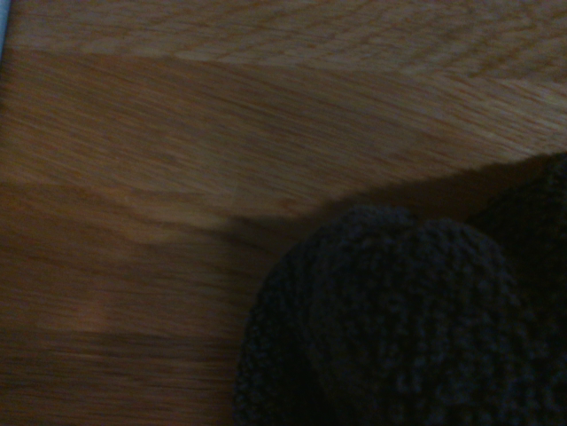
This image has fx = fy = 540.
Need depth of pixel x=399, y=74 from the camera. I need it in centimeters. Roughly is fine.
about 21 cm
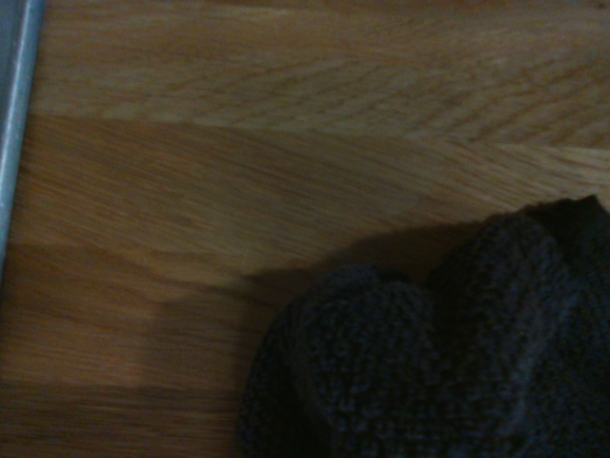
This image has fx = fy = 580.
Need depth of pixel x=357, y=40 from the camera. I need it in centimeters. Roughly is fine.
about 25 cm
